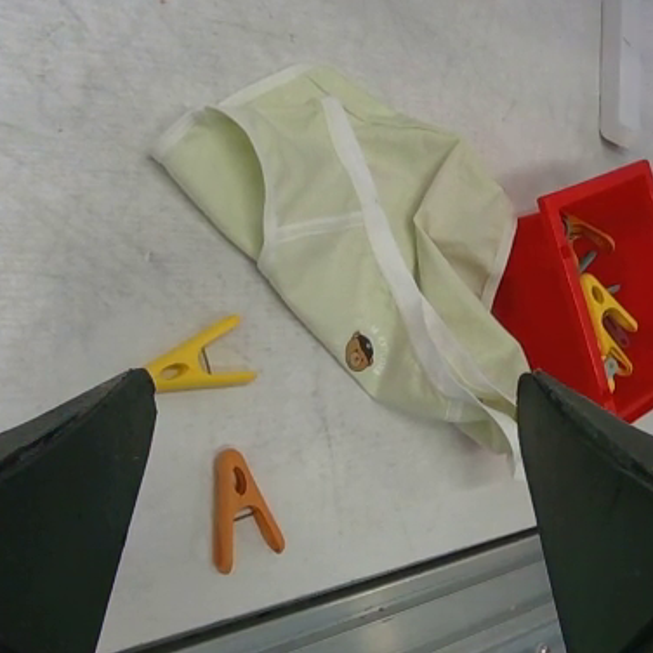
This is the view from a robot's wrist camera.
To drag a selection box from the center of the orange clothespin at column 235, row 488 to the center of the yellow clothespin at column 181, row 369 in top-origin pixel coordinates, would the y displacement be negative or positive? negative
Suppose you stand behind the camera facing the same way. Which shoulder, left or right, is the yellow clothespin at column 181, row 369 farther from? right
